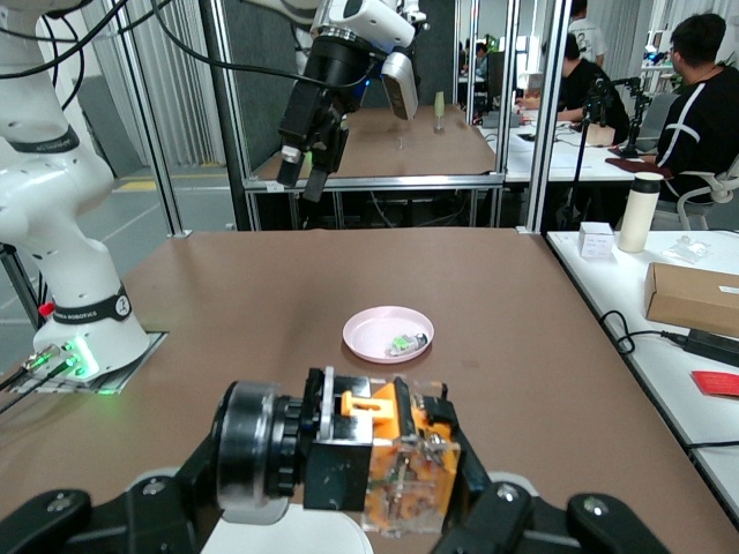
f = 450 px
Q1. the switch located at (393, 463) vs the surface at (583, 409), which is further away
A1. surface at (583, 409)

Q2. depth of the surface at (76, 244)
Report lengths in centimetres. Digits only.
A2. 74.4

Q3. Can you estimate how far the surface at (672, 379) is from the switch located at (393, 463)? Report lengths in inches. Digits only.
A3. 34.0

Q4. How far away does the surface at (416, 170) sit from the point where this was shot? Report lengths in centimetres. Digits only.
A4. 214.2

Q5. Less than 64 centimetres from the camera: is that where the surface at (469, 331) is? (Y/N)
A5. N

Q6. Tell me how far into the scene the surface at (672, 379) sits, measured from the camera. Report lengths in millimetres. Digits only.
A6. 786

